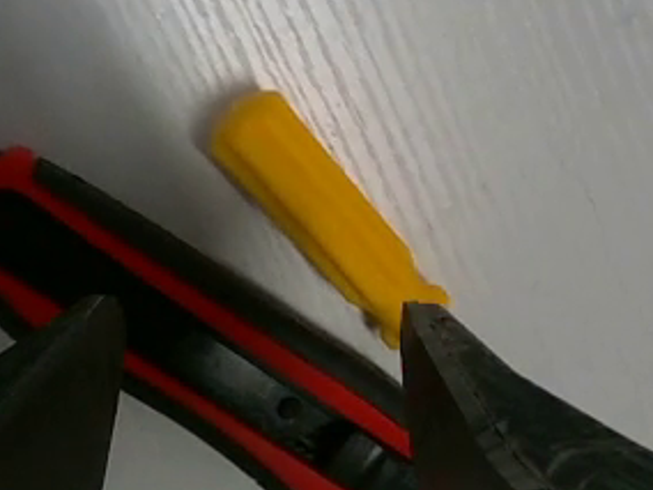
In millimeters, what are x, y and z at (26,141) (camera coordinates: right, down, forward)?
(-59, -20, 174)

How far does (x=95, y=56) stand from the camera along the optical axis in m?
0.173

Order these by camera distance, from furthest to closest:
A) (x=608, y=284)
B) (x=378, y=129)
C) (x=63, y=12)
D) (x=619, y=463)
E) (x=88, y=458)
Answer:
(x=608, y=284) > (x=378, y=129) > (x=63, y=12) > (x=88, y=458) > (x=619, y=463)

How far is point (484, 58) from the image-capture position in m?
0.197

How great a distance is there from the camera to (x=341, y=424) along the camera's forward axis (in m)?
0.193

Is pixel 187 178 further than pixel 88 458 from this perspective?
Yes

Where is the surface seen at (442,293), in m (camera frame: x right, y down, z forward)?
(0.026, 0.011, 0.208)

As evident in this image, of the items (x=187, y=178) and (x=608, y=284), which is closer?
(x=187, y=178)

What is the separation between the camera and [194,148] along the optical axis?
184 millimetres

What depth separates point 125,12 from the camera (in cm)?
17.2

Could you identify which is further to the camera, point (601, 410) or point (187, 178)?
point (601, 410)

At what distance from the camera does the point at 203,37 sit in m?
0.178

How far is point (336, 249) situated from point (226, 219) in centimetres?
2.4

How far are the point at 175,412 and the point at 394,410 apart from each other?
0.154ft

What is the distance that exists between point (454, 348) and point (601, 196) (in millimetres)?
111

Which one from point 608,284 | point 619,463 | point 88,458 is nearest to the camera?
point 619,463

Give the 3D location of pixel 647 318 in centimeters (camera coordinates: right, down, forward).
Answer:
(8.1, 1.8, 23.1)

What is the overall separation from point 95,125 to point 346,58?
0.175 ft

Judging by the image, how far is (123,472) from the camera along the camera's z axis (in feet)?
0.659

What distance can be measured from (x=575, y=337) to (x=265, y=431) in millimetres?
85

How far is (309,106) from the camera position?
7.43 inches

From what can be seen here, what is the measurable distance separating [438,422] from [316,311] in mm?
97

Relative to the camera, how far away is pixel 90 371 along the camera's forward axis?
0.129 meters
